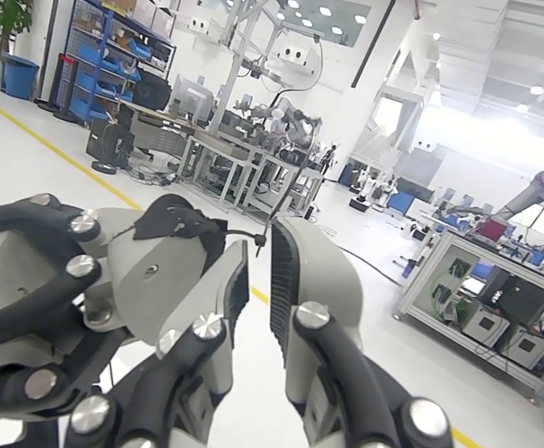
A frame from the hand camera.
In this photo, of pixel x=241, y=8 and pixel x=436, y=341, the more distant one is pixel x=241, y=8.
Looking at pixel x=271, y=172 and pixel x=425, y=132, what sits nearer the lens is pixel x=271, y=172.
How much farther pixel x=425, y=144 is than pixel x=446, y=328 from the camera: 4.46 m.
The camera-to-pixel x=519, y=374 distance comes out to 2.62 m.
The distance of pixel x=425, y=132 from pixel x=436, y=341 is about 5.74 m.
